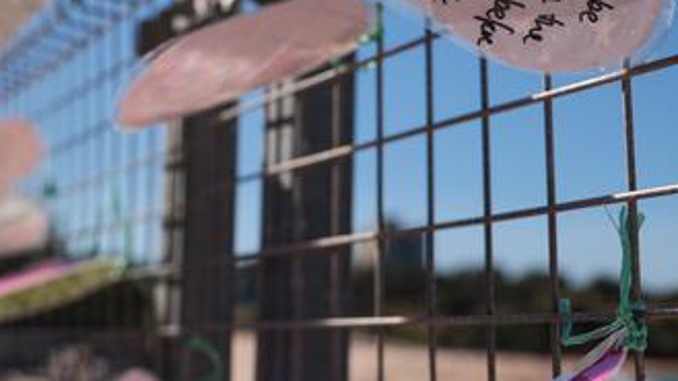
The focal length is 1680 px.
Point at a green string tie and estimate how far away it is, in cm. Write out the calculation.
Position in the image: (623, 299)
Edges: (606, 336), (637, 213)
Size in the image = sqrt((637 - 606)**2 + (336 - 213)**2) = 127 px
True size ~ 5.2 cm
Distance from the camera = focal length * true size / size in the image = 1680 * 5.2 / 127 = 68.8 cm
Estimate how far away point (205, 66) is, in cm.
90.1
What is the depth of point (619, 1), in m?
0.679
